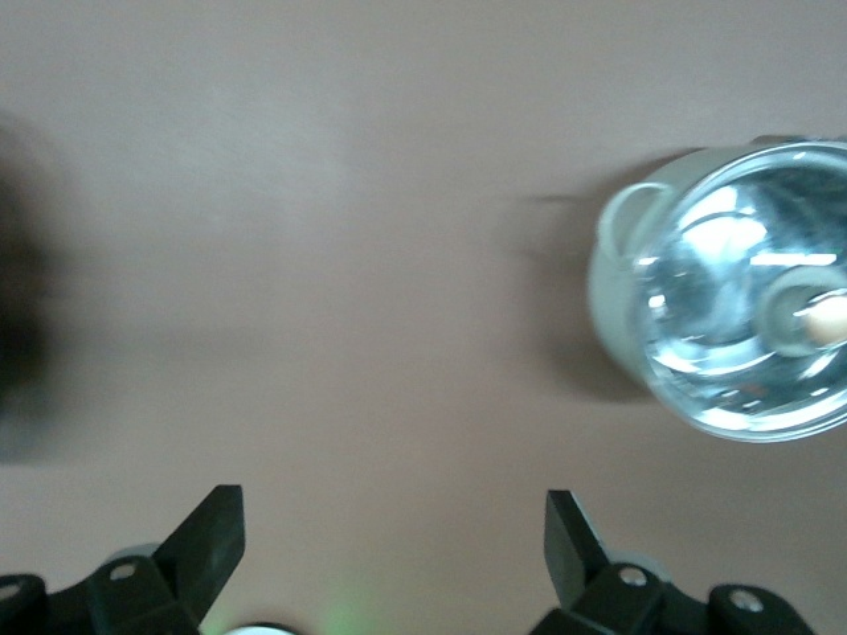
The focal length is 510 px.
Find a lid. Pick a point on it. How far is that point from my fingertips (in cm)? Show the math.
Where the fingertips would meet: pixel (395, 517), depth: about 16.4 cm
Lid: pixel (743, 274), depth: about 48.2 cm
Ahead = object depth - fingertip depth = 48.2 - 16.4 = 31.8 cm
Right of the fingertips: about 30.9 cm
Down from the fingertips: about -10.8 cm
Total distance = sqrt(ahead^2 + right^2 + down^2) = sqrt(31.8^2 + 30.9^2 + (-10.8)^2) = 45.6 cm
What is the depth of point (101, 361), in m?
0.590
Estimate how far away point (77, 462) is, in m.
0.622
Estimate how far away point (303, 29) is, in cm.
49.8
